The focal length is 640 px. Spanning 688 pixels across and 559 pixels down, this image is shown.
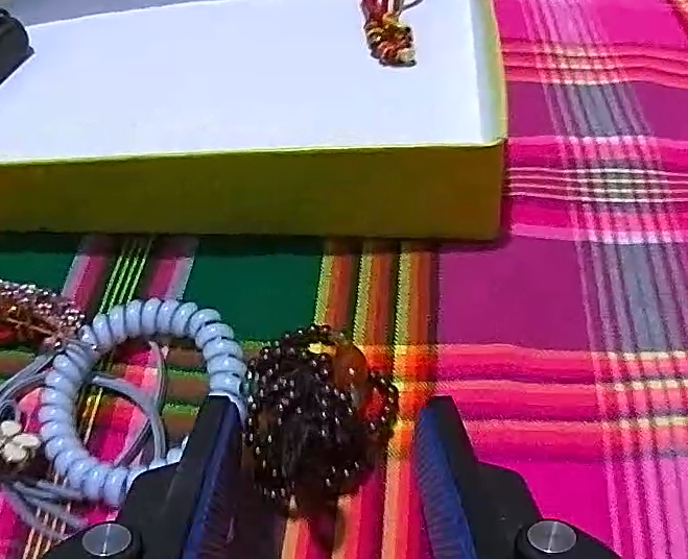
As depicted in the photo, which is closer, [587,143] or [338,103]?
[587,143]

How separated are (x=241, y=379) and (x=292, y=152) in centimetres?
5.4

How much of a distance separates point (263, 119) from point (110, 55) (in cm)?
9.3

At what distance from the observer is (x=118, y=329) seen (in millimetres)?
154

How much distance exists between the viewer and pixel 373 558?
0.122m

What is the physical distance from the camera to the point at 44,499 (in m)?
0.133

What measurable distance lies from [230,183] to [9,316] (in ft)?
0.234

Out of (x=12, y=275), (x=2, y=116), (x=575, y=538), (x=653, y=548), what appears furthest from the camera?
(x=2, y=116)

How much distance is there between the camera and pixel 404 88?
21.5 cm

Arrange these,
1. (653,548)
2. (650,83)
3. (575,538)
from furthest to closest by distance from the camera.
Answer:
(650,83), (653,548), (575,538)

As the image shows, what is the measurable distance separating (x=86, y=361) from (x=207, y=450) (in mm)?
65

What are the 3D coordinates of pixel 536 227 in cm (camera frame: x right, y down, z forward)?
(5.3, -1.4, 17.2)

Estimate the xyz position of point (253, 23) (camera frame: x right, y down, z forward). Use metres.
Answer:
(-0.038, -0.107, 0.253)

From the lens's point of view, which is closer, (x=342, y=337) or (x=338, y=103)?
(x=342, y=337)

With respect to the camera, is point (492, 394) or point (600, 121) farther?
point (600, 121)

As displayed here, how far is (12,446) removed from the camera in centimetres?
13.0

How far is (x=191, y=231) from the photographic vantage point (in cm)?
17.6

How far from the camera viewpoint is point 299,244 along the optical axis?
176 mm

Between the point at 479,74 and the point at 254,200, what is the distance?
0.096 meters

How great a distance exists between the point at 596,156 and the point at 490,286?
0.063m

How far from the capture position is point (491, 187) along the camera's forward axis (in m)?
0.154

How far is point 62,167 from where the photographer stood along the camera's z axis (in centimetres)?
15.9

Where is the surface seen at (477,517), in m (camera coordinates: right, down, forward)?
(0.019, 0.034, 0.086)
